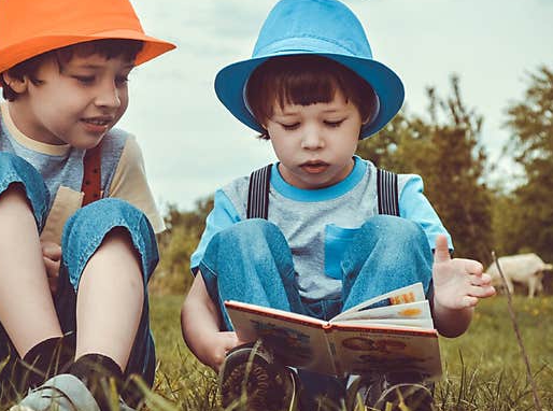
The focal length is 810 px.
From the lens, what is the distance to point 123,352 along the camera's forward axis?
1964 millimetres

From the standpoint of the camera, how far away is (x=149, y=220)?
243 cm

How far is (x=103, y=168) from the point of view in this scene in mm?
2564

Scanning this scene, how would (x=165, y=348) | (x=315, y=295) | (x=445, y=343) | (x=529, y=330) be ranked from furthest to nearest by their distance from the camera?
(x=529, y=330), (x=445, y=343), (x=165, y=348), (x=315, y=295)

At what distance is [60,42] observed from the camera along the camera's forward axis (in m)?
2.29

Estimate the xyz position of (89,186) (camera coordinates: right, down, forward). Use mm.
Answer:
(-577, -58, 2518)

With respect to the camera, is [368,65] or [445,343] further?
[445,343]

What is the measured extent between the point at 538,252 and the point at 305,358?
16.3 metres

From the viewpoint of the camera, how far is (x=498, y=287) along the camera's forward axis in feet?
55.4

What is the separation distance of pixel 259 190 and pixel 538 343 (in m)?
4.04

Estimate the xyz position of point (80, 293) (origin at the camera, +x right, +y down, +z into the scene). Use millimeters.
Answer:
(-492, 220, 2032)

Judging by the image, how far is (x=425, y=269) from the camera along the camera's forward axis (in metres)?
2.20

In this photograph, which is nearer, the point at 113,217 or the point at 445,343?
the point at 113,217

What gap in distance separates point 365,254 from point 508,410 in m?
0.69

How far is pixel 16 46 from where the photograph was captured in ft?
7.61

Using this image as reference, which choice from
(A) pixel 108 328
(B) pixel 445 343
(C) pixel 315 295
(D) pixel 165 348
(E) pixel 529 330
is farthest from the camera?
(E) pixel 529 330

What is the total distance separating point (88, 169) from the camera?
253 centimetres

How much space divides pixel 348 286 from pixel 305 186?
414 mm

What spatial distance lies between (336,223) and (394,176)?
0.83 ft

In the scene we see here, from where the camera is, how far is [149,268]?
2.19 meters

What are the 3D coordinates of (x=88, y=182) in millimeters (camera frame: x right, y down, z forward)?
(-581, -71, 2521)

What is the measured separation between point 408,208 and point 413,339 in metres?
0.74
